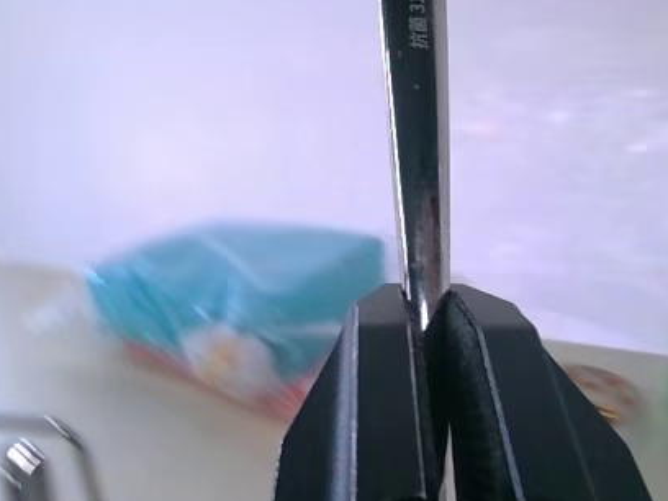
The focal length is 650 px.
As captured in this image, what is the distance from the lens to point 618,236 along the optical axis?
0.624 meters

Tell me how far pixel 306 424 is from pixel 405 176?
0.137 ft

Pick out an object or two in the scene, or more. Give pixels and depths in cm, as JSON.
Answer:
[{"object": "metal spoon", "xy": [411, 81], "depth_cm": 9.6}]

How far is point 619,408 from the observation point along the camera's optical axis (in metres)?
0.472

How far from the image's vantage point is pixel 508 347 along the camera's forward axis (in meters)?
0.073

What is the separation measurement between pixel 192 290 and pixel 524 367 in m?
0.467

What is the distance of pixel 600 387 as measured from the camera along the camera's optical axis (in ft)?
1.610

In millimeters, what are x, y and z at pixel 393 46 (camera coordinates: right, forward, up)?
(9, 97, 30)

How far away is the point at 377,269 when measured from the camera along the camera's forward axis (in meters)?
0.603

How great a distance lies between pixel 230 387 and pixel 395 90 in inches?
16.51

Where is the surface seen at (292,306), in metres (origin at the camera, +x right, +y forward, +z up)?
(-0.032, 0.501, -0.044)

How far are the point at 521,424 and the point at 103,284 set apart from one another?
0.561 meters

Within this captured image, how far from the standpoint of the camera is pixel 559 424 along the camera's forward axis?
2.54 inches

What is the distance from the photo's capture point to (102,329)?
60.3 centimetres

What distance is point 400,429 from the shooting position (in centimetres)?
6.3
